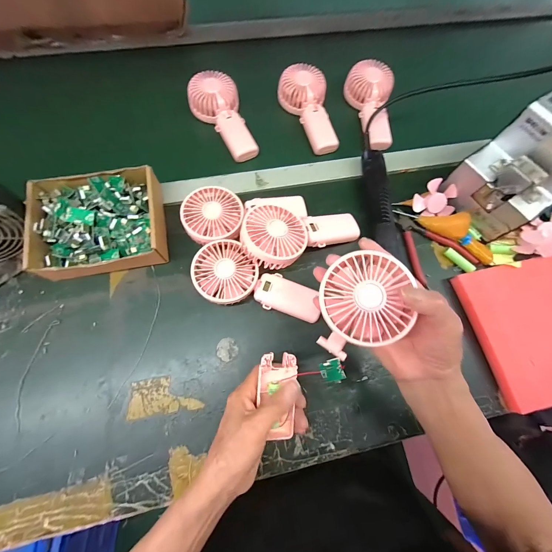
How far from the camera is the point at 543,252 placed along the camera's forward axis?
39.9cm

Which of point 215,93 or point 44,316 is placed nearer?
point 44,316

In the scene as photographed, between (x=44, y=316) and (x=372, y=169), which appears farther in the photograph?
(x=372, y=169)

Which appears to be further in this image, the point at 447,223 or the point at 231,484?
the point at 447,223

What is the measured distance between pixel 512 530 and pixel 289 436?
0.762ft

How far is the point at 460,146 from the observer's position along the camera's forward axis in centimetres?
42.7

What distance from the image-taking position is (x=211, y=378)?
0.350 metres

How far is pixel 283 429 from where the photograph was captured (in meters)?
0.304

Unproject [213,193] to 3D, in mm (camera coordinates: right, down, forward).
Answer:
(-94, -123, 387)

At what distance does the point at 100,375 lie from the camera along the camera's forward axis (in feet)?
1.121

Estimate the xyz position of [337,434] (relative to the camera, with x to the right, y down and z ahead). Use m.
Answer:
(0.079, 0.202, 0.337)

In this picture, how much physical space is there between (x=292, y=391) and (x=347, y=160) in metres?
0.384

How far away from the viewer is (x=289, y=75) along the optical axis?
0.473m

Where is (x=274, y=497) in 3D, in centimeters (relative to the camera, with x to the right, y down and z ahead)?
(-0.2, 22.6, 26.9)

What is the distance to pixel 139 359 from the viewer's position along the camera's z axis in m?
0.352

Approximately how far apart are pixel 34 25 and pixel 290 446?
871 mm

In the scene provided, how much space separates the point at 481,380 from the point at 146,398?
45.9 cm

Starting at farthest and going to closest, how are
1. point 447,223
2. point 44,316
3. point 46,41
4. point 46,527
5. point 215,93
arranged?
point 46,41 > point 215,93 > point 447,223 > point 44,316 > point 46,527

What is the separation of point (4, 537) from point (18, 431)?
101 mm

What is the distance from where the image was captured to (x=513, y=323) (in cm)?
38.3

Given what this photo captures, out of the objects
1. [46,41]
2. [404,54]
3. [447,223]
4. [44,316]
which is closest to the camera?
[44,316]

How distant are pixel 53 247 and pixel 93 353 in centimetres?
15.1

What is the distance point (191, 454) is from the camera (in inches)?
12.72
